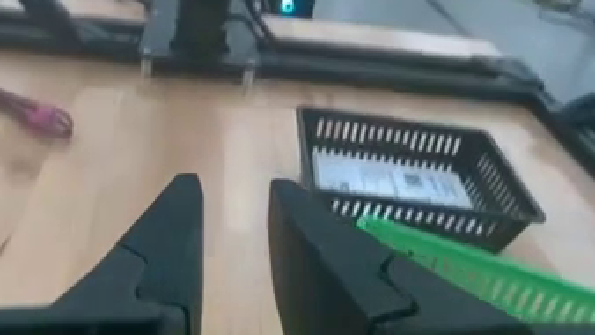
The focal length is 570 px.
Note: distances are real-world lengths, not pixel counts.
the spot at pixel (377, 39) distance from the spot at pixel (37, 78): 42.4 cm.
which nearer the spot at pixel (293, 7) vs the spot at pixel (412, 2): The spot at pixel (293, 7).
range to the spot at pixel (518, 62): 72.0 cm.
